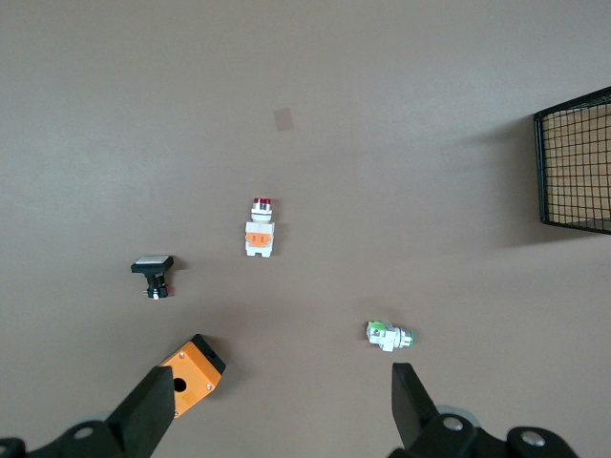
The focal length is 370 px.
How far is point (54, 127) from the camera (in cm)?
53.5
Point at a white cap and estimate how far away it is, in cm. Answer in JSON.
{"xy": [154, 275], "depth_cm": 53.1}
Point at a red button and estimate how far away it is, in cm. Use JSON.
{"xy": [260, 230], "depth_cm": 52.0}
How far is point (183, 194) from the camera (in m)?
0.543
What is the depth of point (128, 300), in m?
0.568
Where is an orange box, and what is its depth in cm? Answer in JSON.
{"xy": [192, 375], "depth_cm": 50.7}
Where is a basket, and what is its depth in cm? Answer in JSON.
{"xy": [578, 162], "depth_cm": 51.2}
